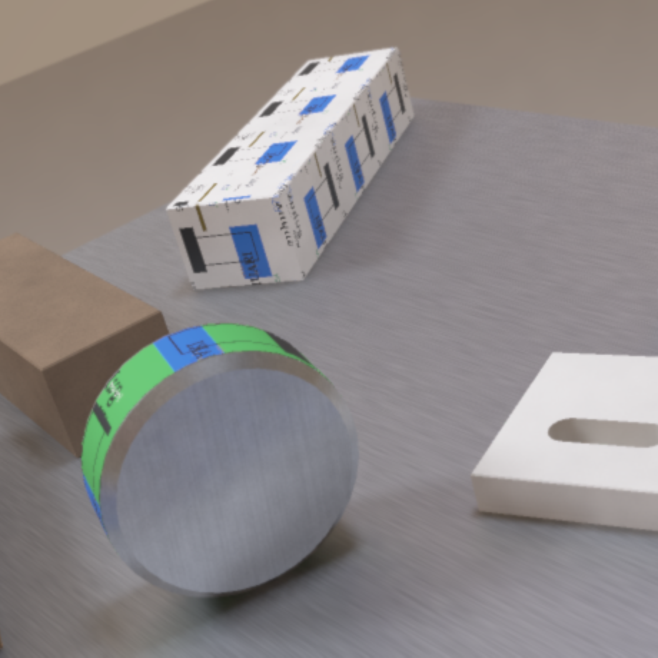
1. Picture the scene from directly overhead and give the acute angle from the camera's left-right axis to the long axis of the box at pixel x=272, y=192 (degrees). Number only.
72
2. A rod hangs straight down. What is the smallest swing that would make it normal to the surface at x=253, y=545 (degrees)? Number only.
90
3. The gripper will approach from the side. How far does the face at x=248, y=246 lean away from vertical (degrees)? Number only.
0
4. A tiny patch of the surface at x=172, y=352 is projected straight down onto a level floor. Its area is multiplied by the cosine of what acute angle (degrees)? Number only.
6
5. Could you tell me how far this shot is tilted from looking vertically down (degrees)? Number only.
64
